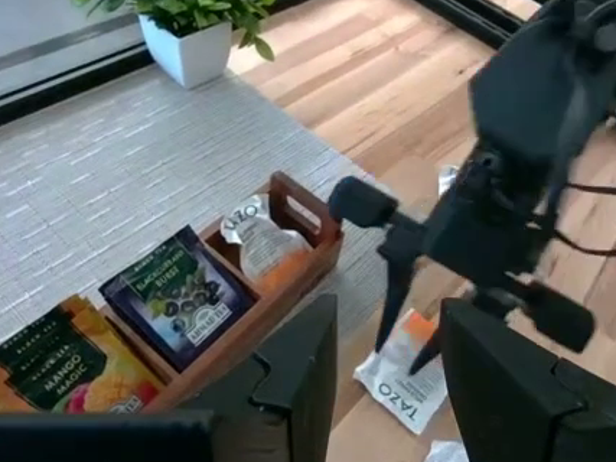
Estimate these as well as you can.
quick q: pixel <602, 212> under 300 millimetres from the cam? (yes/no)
no
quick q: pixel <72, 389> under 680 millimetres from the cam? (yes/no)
yes
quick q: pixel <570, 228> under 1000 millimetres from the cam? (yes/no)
yes
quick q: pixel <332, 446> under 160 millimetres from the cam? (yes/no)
no
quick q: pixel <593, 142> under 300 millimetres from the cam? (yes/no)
no
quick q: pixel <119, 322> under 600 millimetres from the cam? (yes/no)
yes
